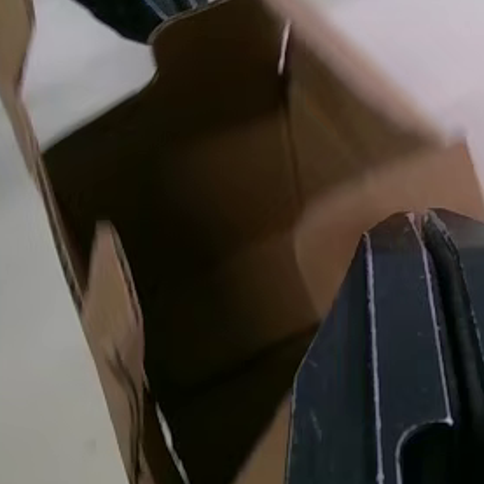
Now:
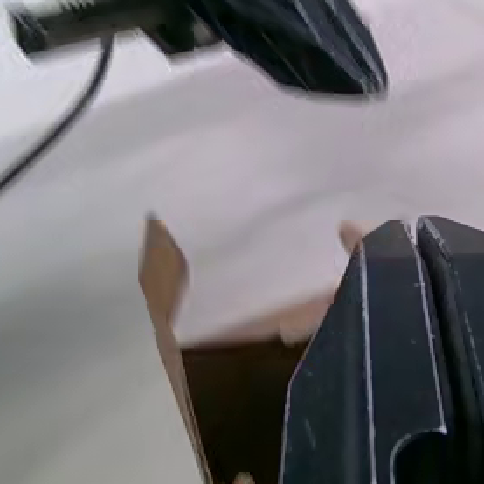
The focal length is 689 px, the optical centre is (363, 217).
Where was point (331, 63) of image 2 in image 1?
moved
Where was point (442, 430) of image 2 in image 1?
on the gripper
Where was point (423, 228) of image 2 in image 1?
on the gripper
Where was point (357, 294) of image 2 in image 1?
on the gripper
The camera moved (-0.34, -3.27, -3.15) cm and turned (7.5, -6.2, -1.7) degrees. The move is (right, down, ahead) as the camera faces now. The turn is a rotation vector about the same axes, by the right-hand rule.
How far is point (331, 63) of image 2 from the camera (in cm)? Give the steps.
Same point in image 1: it moved, so can't triangulate
Estimated depth ≈ 17.4 cm
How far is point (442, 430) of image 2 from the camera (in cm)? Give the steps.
Same point in image 1: it moves with the camera, so can't triangulate
Estimated depth ≈ 5.9 cm
